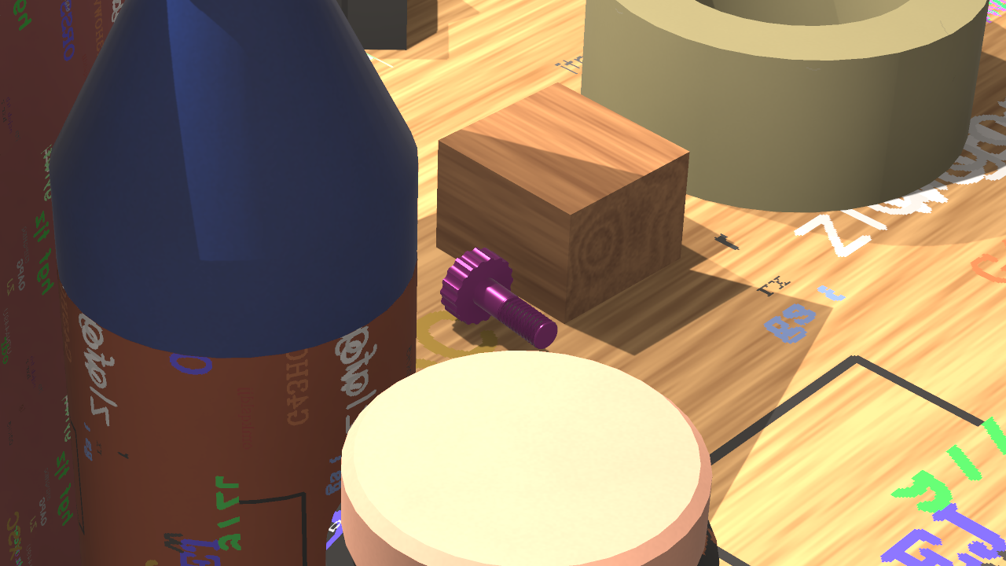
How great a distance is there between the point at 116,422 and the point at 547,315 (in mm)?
221

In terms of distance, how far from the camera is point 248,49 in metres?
0.41

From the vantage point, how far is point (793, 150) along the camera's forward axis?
0.69m

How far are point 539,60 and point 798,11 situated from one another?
8.0 centimetres

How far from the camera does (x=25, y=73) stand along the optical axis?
1.526 ft

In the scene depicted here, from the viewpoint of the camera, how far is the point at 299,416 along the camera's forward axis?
0.44 metres

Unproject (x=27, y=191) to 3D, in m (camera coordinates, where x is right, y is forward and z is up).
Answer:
(-0.089, 0.477, 0.017)

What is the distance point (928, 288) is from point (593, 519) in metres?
0.30

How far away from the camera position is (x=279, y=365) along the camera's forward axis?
0.43m

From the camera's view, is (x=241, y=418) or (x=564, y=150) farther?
(x=564, y=150)

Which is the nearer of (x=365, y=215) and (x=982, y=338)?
(x=365, y=215)

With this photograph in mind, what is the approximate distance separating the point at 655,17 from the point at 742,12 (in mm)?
88

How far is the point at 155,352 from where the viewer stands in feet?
1.42

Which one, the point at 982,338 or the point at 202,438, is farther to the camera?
the point at 982,338

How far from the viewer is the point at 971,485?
0.60 m

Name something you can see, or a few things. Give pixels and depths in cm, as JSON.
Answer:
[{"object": "bolt", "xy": [492, 295], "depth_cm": 63.8}]

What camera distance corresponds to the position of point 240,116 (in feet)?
1.36

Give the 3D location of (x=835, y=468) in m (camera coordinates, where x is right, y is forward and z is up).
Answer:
(0.079, 0.605, -0.044)
